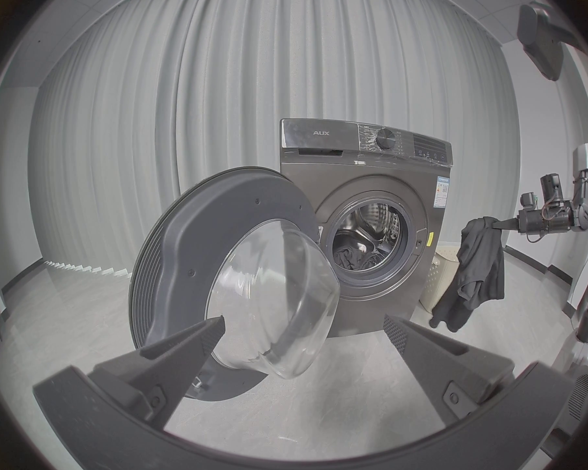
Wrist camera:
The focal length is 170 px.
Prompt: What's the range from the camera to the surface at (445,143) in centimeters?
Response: Approx. 40.9 centimetres.

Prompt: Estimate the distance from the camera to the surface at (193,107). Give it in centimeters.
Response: Approx. 75.3 centimetres.

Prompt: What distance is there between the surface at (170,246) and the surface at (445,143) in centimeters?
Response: Approx. 77.5 centimetres.

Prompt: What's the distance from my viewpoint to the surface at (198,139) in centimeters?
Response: Approx. 83.0 centimetres.

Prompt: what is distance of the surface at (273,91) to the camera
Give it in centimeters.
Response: Approx. 76.5 centimetres.

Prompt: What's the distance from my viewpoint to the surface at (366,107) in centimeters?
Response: Approx. 82.2 centimetres.

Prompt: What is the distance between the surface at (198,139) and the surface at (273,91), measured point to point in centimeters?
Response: Approx. 50.4 centimetres.

